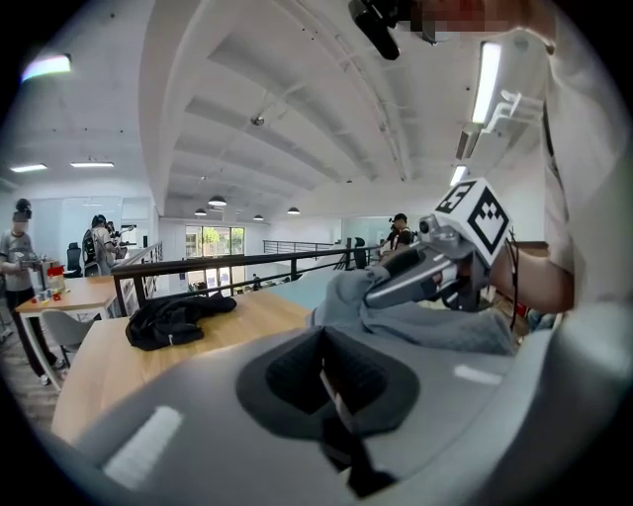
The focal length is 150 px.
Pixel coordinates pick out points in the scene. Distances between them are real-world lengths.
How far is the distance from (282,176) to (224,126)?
8.931ft

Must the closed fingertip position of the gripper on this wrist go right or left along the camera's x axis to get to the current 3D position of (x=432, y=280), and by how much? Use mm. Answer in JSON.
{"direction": "right", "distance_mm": 111}

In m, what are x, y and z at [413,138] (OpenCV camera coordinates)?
(2.127, -2.561, 2.551)

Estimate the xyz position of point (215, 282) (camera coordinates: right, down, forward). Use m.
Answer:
(-6.019, 1.744, 7.506)

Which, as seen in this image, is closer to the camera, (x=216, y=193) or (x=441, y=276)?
(x=441, y=276)

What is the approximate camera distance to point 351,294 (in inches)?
6.82

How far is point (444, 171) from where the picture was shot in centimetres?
343.6

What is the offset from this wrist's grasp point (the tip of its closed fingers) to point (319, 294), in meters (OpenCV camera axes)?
(-0.005, 0.293, 1.090)

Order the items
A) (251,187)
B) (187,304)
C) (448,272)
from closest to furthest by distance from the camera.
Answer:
(448,272), (187,304), (251,187)

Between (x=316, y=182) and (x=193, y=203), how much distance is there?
19.029 feet

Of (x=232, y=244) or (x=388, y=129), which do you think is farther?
(x=232, y=244)

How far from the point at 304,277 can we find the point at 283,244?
4946 millimetres

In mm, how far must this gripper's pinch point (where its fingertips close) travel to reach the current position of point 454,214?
172

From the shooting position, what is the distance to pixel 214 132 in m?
2.557

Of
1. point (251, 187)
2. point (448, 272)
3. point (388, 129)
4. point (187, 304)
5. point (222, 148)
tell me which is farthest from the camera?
point (251, 187)

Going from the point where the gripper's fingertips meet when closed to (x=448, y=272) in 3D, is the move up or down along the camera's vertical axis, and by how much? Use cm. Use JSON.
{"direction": "up", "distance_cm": 3.2}

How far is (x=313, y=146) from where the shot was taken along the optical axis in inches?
142.79

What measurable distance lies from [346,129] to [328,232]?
3.595 metres

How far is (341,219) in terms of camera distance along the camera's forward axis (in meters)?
5.648

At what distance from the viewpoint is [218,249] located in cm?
601.7

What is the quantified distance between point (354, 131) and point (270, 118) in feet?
6.075

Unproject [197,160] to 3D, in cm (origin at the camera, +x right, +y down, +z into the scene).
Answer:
(-372.3, -279.5, 336.6)

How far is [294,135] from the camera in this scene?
3151 millimetres

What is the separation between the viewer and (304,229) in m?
6.130

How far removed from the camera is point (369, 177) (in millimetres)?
4821

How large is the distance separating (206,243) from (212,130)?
16.047 feet

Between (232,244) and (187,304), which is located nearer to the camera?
(187,304)
